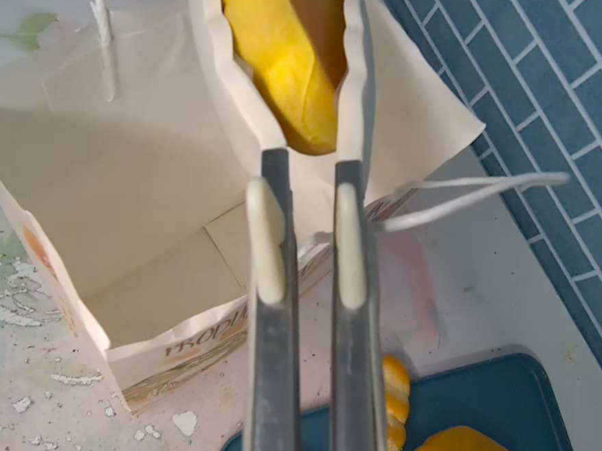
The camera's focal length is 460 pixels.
The camera is separated from the spot at (8, 277) by 39.2 centimetres.
In camera coordinates, the spot at (526, 92) has a depth of 54.3 centimetres.
When the spot at (451, 112) and the spot at (130, 441) are compared by distance to the camera, the closer is the spot at (451, 112).
Of the spot at (63, 349) and the spot at (574, 344), the one sitting further away is the spot at (574, 344).
The camera sees the spot at (424, 1) at a depth of 62.1 centimetres.
